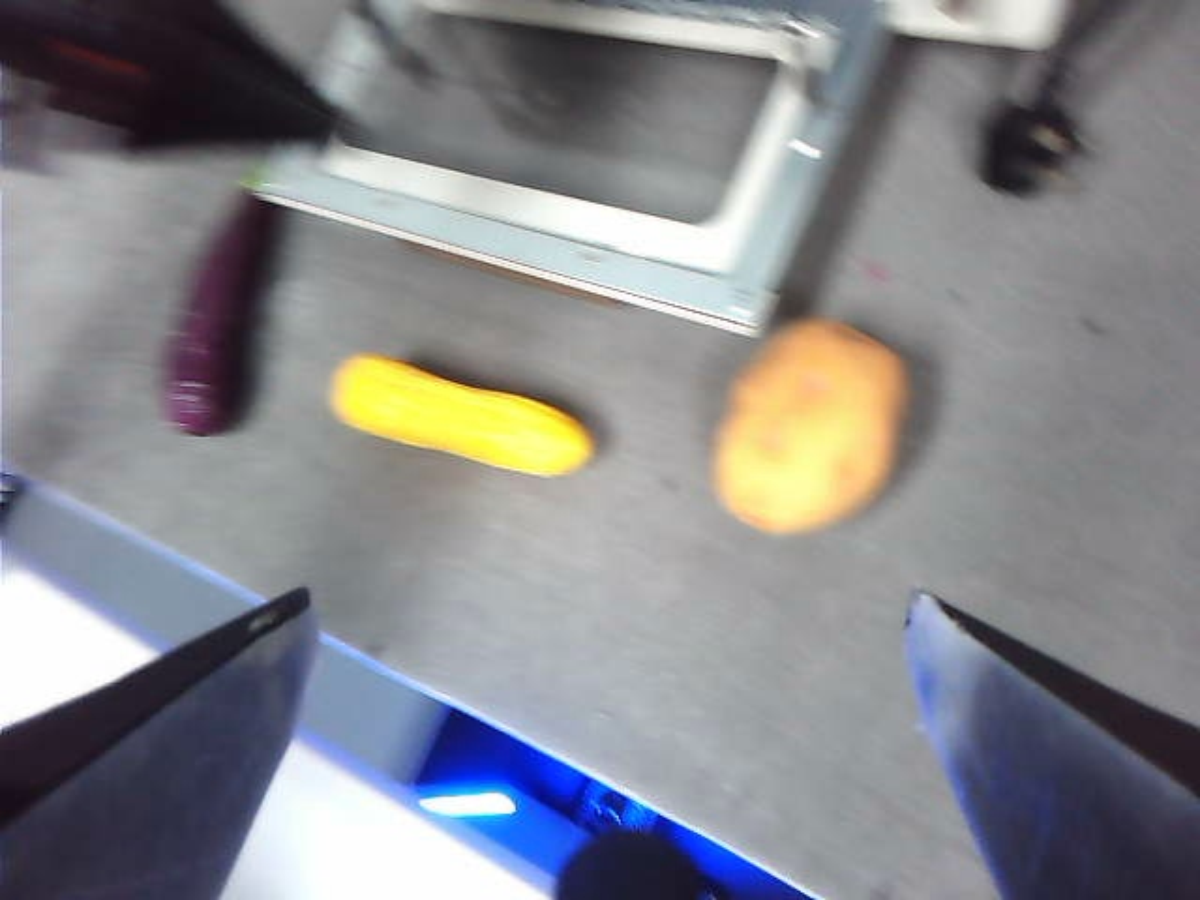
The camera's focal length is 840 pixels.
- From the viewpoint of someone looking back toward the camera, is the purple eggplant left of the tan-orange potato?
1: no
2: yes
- 1
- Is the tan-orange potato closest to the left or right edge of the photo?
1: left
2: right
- 2
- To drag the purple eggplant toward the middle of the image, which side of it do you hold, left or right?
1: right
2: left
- 1
